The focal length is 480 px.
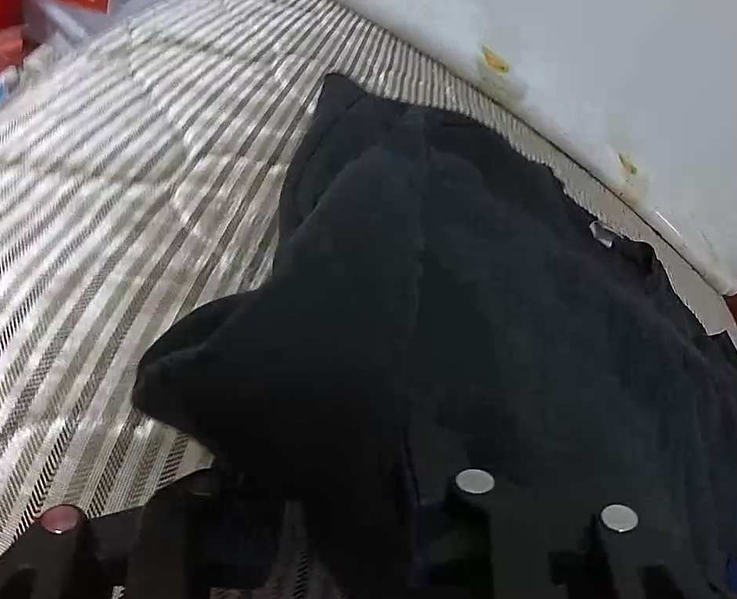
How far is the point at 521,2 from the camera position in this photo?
0.47 metres

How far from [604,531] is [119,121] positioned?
23.0 centimetres

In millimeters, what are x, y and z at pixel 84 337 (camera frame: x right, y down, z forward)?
(-87, 13, 129)

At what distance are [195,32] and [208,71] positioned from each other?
50mm

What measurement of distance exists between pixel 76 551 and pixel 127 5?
0.51 m

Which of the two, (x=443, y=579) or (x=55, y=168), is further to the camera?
(x=55, y=168)

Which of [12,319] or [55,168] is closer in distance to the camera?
[12,319]

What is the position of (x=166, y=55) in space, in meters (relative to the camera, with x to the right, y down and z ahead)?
(-0.118, -0.143, 0.240)

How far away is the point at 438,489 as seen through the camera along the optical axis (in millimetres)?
84

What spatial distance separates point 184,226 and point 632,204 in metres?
0.60

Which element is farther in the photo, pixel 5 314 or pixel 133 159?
pixel 133 159

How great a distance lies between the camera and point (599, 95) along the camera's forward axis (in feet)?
1.78

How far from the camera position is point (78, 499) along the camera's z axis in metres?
0.10

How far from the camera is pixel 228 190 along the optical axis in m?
0.20

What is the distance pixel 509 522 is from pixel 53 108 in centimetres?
22.7

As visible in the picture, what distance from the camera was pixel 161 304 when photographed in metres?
0.15

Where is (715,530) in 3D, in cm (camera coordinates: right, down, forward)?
(23.2, 15.7, 23.1)

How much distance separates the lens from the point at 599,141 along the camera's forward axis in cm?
55.6

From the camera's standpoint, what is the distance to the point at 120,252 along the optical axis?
154mm

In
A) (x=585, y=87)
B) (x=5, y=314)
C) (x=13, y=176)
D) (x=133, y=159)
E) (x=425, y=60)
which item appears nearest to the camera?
(x=5, y=314)

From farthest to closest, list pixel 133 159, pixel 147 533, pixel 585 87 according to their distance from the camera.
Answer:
1. pixel 585 87
2. pixel 133 159
3. pixel 147 533

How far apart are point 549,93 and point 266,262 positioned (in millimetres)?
505

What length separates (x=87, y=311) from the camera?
135mm
